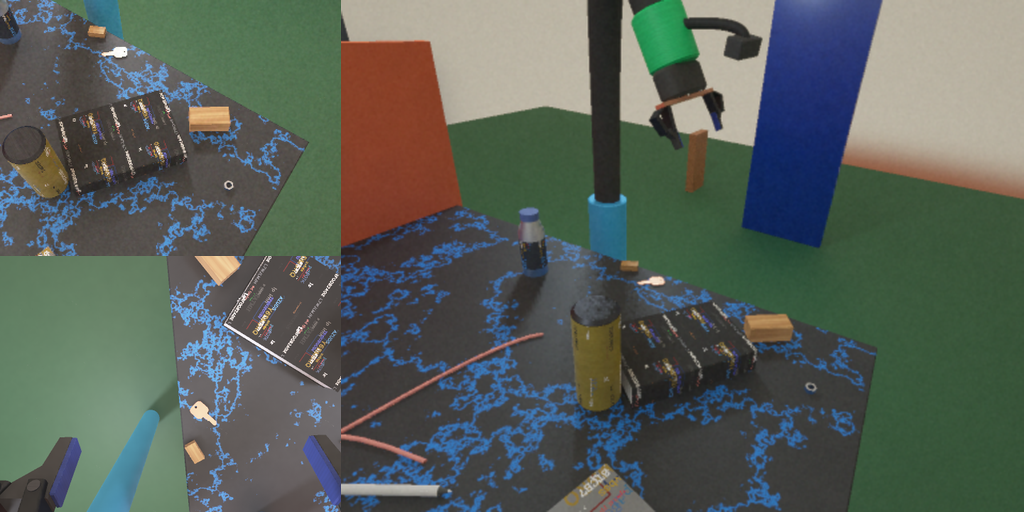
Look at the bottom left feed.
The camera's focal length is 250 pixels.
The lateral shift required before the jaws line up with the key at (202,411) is 3.9 cm to the right.
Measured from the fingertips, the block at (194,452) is 27.2 cm away.
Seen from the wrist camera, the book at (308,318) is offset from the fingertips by 16.8 cm to the right.
